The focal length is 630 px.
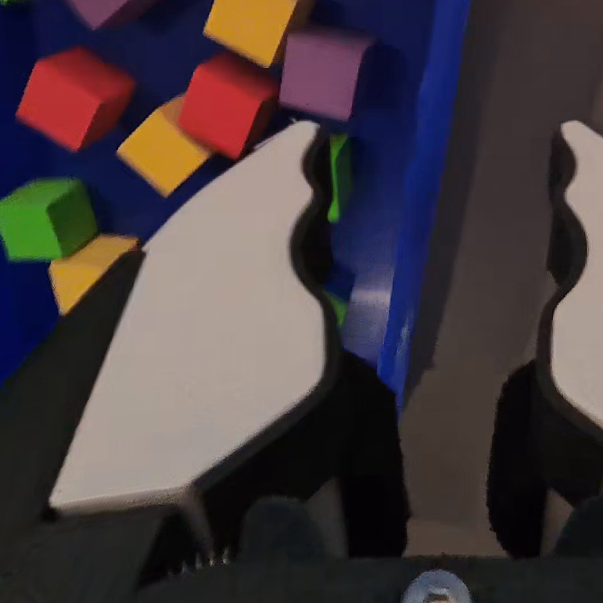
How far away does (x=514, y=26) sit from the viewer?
0.201 metres

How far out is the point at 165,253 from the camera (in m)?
0.098

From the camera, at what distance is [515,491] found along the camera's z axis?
1.080ft

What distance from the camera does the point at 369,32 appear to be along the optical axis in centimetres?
21.8

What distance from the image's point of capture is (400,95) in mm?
229

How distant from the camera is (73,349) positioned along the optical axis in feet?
0.286

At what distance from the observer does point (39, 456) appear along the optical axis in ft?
0.253

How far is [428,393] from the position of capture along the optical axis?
316 mm
